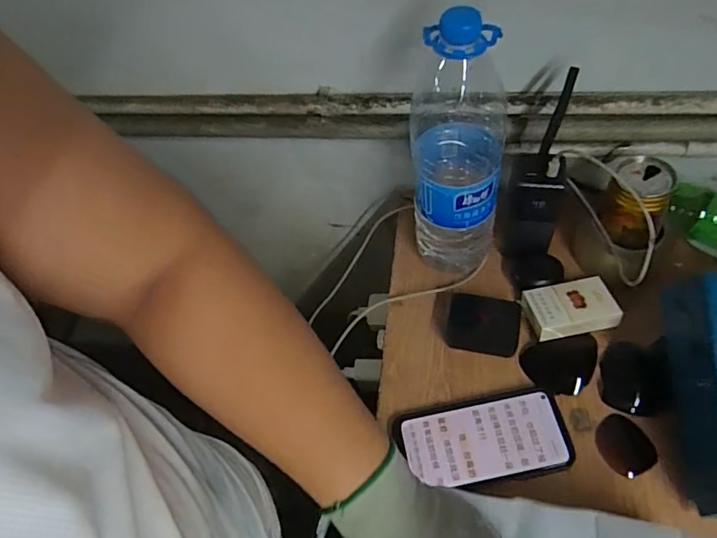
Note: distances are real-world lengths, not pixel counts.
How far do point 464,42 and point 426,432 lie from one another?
357 mm

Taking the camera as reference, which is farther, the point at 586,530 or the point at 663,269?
the point at 663,269

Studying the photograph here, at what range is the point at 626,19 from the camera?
48.7cm

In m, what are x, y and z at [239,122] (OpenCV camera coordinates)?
(-0.138, -0.171, 0.614)

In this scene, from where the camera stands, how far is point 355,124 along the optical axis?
0.602 meters

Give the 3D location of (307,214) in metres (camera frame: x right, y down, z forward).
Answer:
(-0.078, -0.084, 0.803)

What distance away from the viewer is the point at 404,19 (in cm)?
48.3

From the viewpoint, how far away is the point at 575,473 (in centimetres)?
48.6

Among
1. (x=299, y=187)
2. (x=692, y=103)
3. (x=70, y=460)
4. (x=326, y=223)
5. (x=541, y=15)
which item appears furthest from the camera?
(x=326, y=223)

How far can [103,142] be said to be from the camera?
0.269 meters

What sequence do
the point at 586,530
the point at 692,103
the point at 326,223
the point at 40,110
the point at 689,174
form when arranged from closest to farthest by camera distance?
1. the point at 40,110
2. the point at 586,530
3. the point at 692,103
4. the point at 689,174
5. the point at 326,223

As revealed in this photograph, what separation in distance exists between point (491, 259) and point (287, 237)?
1.245 ft

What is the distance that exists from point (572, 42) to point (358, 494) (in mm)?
469

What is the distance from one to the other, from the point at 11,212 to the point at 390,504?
25.5 cm

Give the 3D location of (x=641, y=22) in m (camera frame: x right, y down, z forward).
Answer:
(0.275, -0.239, 0.492)

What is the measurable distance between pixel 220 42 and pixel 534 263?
1.449 ft

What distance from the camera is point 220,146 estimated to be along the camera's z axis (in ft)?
2.231

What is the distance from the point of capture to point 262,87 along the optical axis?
63.9 cm

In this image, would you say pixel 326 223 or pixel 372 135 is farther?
pixel 326 223

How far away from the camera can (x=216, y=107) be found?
0.607 metres

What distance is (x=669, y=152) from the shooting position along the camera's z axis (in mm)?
589

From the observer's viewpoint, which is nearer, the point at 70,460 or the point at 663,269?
the point at 70,460

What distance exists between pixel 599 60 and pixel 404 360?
38.4 cm
